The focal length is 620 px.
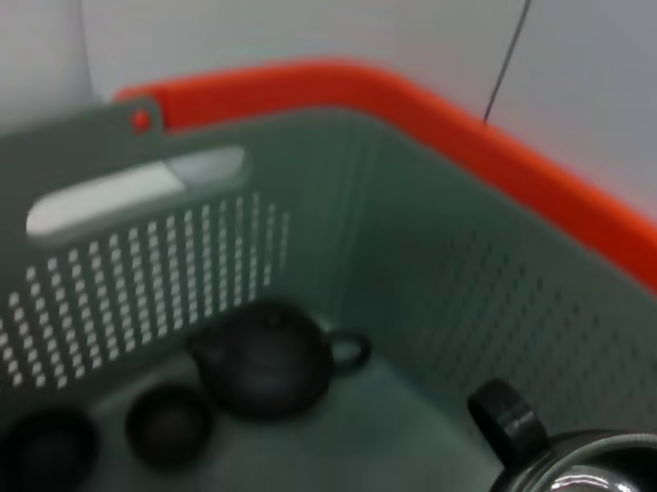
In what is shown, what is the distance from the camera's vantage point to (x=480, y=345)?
1.116ft

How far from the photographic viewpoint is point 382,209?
13.93 inches

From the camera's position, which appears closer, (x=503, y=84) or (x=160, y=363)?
(x=503, y=84)

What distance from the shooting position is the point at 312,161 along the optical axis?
333 mm

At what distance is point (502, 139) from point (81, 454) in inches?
10.59

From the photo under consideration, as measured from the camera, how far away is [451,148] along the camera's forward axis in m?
0.30

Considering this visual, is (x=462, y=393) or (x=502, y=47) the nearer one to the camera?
(x=502, y=47)

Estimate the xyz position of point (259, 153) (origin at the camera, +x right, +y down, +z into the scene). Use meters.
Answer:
(-0.038, -0.048, 0.315)

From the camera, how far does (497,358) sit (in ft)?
1.10

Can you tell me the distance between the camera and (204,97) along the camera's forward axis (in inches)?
11.02

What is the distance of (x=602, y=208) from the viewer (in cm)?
25.7

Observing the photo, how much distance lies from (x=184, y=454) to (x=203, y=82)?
0.651 ft

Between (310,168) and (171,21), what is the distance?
21.7 cm

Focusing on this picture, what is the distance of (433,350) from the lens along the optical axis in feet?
1.22

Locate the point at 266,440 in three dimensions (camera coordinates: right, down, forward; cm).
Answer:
(-4.0, 11.1, 36.2)

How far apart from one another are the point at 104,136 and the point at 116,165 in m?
0.02

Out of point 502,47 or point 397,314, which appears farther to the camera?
point 397,314

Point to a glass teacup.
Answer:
(575,462)
